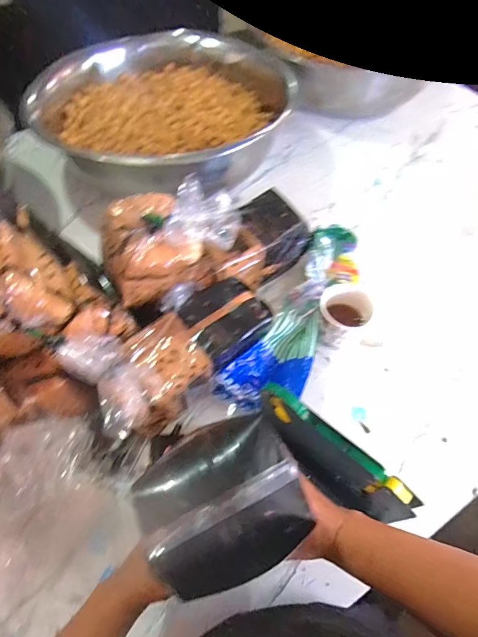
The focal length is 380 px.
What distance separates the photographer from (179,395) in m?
0.540

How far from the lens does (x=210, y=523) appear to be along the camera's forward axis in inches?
11.59

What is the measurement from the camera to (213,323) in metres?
0.569

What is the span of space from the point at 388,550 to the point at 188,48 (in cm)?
113.7

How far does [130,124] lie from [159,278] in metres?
0.478

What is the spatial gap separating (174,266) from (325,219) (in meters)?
0.432

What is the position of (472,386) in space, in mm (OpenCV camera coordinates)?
(390, 114, 643)

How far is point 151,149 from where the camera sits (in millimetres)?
784

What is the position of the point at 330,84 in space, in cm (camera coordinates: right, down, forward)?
(23.4, -59.6, 97.9)

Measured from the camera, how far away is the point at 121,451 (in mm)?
569

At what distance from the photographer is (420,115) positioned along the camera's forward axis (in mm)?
1037

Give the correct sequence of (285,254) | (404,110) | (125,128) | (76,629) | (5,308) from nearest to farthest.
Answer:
(76,629), (5,308), (285,254), (125,128), (404,110)

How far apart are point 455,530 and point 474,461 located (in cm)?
95.3

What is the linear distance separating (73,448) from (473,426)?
58.4 centimetres

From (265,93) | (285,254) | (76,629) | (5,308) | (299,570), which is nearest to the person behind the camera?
(76,629)

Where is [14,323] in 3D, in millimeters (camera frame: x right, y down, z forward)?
(-275, 7, 470)

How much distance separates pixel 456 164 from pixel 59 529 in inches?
42.80

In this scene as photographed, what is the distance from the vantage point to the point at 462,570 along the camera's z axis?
32.8 centimetres

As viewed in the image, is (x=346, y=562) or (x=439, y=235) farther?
(x=439, y=235)

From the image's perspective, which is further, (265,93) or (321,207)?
(265,93)

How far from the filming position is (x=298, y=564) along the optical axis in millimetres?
504

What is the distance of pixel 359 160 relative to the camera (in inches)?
36.84

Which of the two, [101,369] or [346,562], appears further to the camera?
[101,369]
